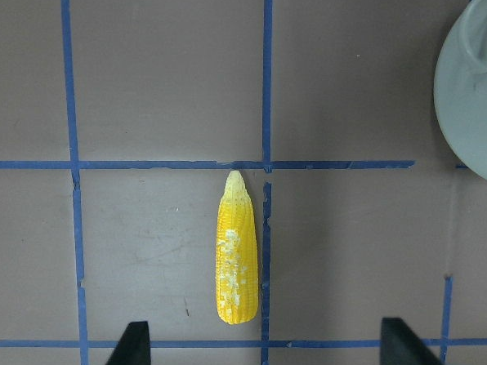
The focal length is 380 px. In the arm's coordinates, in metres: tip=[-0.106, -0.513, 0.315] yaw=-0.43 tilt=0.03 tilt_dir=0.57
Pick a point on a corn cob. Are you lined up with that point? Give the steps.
Corn cob: pixel (236, 253)
Where the gripper would land: (241, 220)
Error right in the picture ≈ -0.007 m
Error up in the picture ≈ -0.038 m
Picture right, in the arm's axes = (cos(yaw), sin(yaw)) = (cos(-0.43), sin(-0.43)) = (0.909, -0.417)
Picture up, in the arm's axes = (-sin(yaw), cos(yaw)) = (0.417, 0.909)
Move = error right · picture right + error up · picture up = -0.007 · (0.909, -0.417) + (-0.038) · (0.417, 0.909) = (-0.022, -0.032) m
Target = tip + move = (-0.106, -0.513) + (-0.022, -0.032) = (-0.128, -0.545) m
Distance to move = √((-0.022)² + (-0.032)²) = 0.039 m
Lined up (within 0.02 m)? 0.039 ≥ 0.02, so no
